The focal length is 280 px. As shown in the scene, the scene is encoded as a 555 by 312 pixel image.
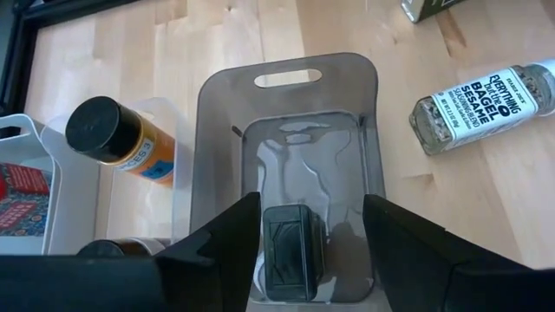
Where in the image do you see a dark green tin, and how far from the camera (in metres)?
(293, 251), 0.173 metres

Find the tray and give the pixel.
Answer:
(290, 74)

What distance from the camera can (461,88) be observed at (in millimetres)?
223

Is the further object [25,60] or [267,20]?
[25,60]

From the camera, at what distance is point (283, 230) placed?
0.178m

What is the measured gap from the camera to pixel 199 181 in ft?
0.705

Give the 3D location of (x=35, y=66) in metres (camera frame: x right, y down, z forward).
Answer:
(-0.347, -0.132, 0.395)

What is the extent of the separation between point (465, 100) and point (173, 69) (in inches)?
12.20

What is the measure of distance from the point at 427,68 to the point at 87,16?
460 millimetres

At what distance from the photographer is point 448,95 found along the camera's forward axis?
0.224 meters

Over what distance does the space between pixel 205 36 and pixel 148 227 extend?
235mm

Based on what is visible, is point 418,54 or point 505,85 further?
point 418,54

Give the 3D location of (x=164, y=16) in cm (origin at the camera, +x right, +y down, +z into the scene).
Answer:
(-15.5, -19.2, 37.3)

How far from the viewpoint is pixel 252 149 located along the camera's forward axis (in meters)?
0.292

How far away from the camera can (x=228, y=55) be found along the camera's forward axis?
1.091 ft

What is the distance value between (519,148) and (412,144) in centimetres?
8.7

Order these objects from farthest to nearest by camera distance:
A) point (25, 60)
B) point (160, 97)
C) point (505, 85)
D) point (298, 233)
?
point (25, 60), point (160, 97), point (505, 85), point (298, 233)

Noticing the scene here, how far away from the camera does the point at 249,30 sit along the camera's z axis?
33.7 centimetres

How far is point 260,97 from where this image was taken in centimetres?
26.4
